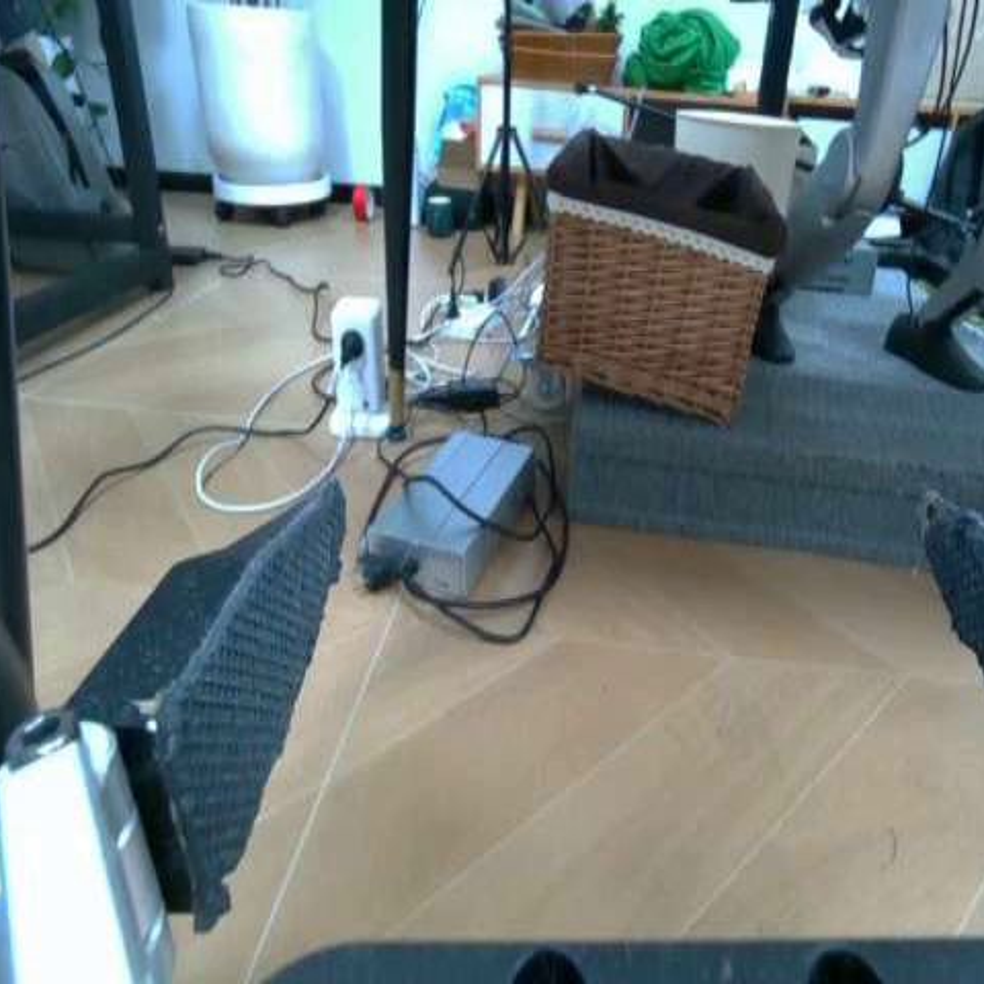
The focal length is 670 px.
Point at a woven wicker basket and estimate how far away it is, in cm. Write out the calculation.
Location: (654, 302)
Edge pixels: (548, 280), (750, 341)
Span in the image = √((750 - 548)² + (341 - 280)²) = 211 px
True span ≈ 28.0 cm
Distance = focal length × true span / span in the image = 670 × 28.0 / 211 = 88.9 cm
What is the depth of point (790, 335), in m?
1.246
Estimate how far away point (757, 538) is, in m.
0.922
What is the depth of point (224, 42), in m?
2.001
